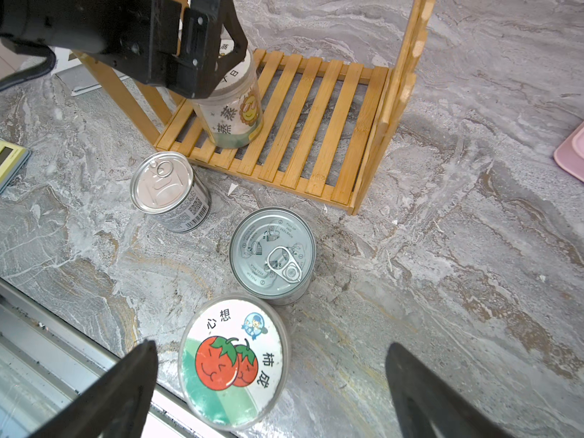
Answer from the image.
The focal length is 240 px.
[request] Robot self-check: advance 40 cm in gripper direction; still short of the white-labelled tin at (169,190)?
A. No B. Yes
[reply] A
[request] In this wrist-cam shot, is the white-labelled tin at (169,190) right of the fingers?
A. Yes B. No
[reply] B
